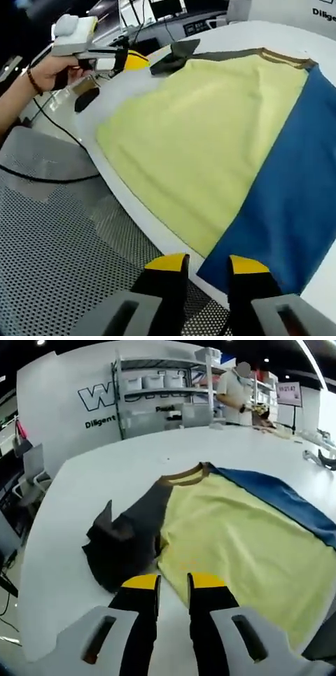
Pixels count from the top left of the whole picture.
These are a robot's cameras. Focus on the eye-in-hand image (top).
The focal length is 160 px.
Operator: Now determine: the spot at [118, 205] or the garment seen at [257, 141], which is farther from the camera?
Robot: the spot at [118, 205]
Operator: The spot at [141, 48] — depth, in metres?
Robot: about 2.074 metres
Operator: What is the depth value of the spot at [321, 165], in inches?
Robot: about 4.6 inches
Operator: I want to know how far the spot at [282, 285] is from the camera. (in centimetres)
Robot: about 8.2 centimetres
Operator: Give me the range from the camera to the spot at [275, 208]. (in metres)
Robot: about 0.118 metres
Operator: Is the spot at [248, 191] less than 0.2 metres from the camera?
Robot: yes
